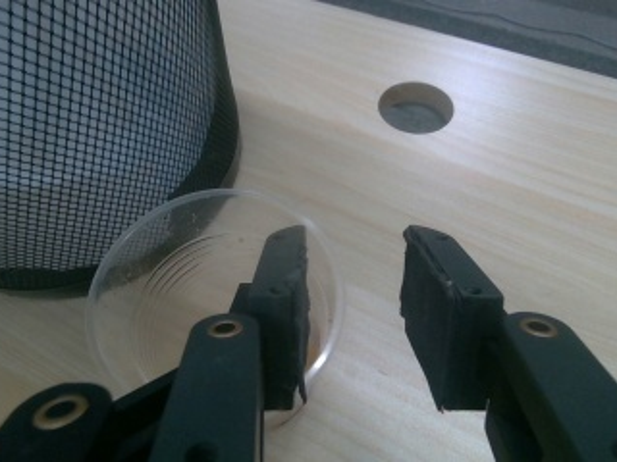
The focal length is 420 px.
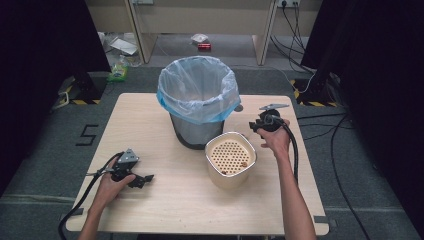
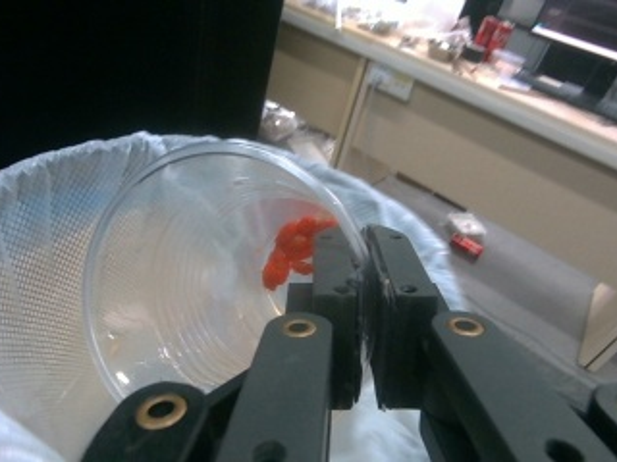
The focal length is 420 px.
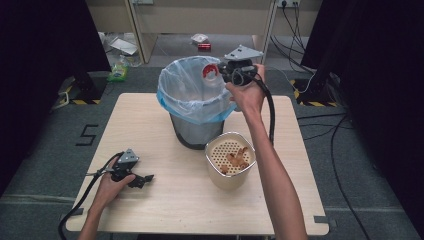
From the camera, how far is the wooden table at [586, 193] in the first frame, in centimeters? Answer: 24 centimetres
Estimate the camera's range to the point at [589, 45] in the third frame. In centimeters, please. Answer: 132 centimetres
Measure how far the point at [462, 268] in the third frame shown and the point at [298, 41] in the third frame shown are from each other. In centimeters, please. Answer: 112 centimetres
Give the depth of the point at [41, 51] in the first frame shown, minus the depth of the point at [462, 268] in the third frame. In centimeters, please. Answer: -160 centimetres
